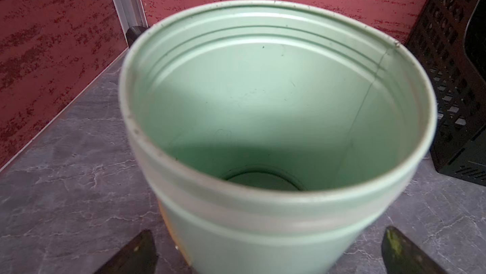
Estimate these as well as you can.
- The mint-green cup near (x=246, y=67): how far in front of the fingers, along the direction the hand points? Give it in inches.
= 2.5
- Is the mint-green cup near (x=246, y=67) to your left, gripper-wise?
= yes
